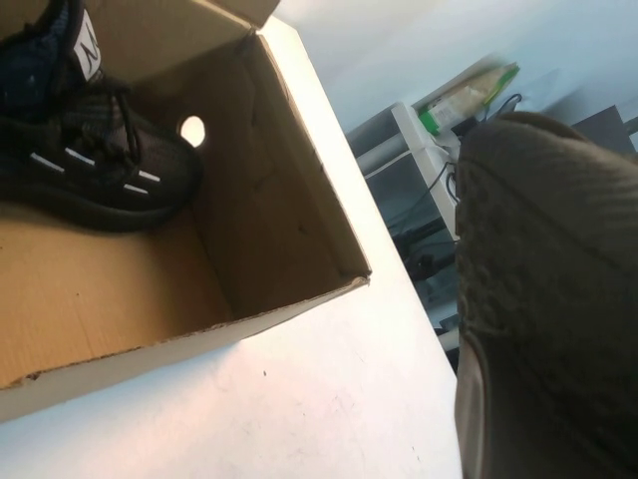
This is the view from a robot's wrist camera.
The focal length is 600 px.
Prompt: Tell me the distance between the camera and the mate shoe at pixel [80, 151]. [m]
Response: 0.34

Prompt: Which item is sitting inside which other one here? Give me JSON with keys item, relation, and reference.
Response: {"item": "black shoe", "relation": "in", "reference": "open cardboard box"}

Prompt: Which is the more faraway one, the box at pixel [279, 220] or the spot at pixel [487, 80]?
Response: spot at pixel [487, 80]

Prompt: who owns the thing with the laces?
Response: There's no way to tell from the photo who owns it.

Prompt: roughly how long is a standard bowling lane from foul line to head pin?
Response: It's 60 feet, or about 18.3 m.

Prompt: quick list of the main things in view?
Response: black shoe, cardboard box, white surface, dark gray textured object, shelf unit

